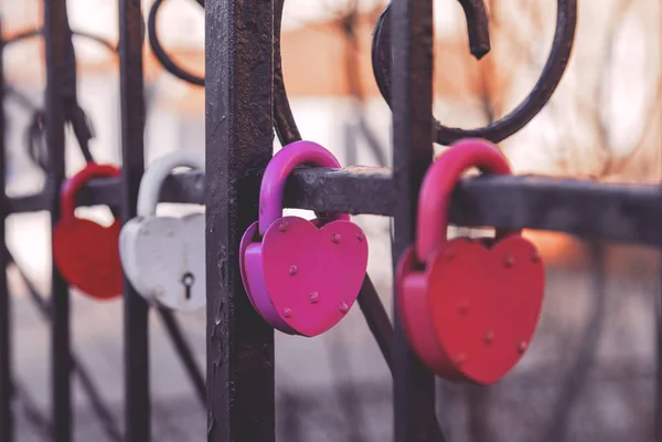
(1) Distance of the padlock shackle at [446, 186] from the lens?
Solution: 50.7 centimeters
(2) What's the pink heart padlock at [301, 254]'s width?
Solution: 5.6 centimeters
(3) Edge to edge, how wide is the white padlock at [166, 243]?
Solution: 4.8 centimeters
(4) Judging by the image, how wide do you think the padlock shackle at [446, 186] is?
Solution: 3.7 centimeters
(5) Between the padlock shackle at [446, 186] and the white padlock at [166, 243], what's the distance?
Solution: 28.7 centimeters
